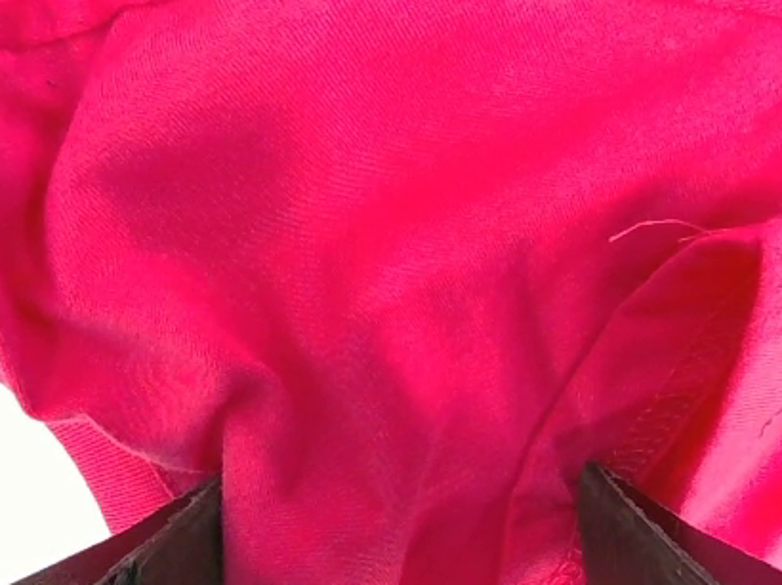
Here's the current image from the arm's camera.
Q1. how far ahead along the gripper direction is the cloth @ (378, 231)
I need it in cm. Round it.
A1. 2 centimetres

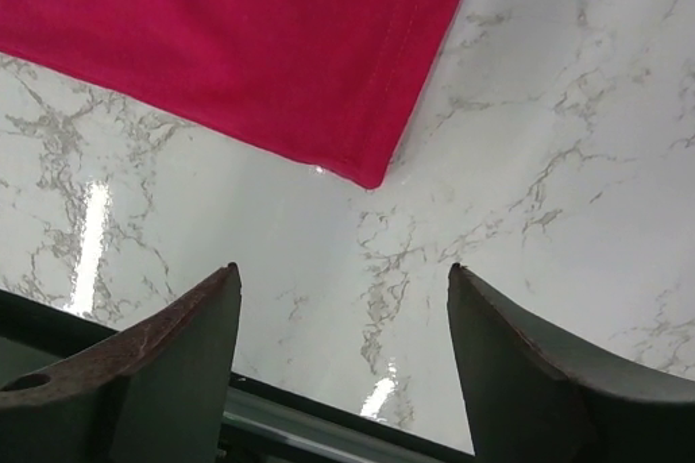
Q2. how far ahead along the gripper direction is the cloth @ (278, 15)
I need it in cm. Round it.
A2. 10 centimetres

